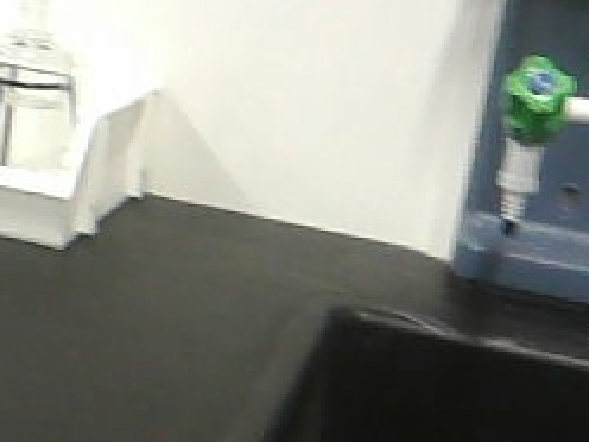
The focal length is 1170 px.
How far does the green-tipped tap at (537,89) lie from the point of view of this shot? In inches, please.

29.8 in

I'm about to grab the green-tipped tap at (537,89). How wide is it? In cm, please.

5.0 cm

